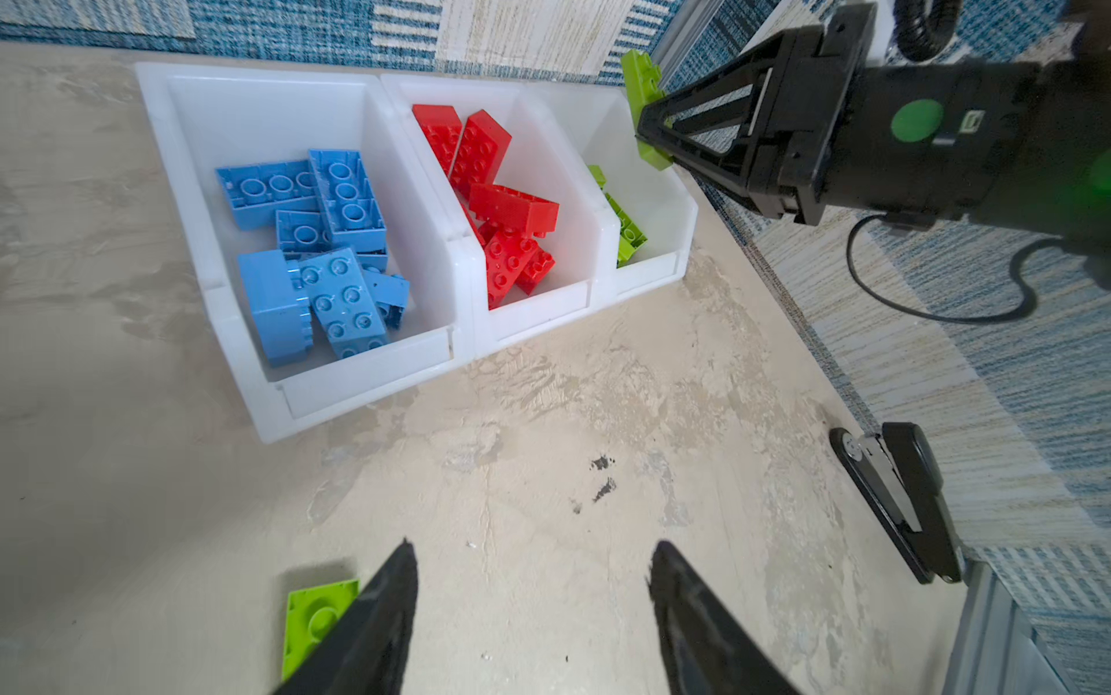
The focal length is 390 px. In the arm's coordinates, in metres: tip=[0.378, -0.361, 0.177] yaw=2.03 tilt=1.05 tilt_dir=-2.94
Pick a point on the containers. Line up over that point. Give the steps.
Containers: pixel (360, 386)
Spot straight below the gripper: (416, 573)
Offset right in the image ≈ -0.048 m
Offset up in the image ≈ 0.083 m
Image right, in the arm's axes = (cos(yaw), sin(yaw)) = (cos(2.03), sin(2.03)) = (-0.443, 0.896)
Image up, in the arm's axes = (-sin(yaw), cos(yaw)) = (-0.896, -0.443)
Move = offset right * image right + offset up * image up = -0.048 * (-0.443, 0.896) + 0.083 * (-0.896, -0.443) = (-0.053, -0.080) m
New position = tip + move = (0.378, -0.361) + (-0.053, -0.080) = (0.325, -0.441) m
Length of the move = sqrt((-0.053)^2 + (-0.080)^2) = 0.096 m
Already lined up (within 0.02 m)? 0.096 >= 0.02, so no
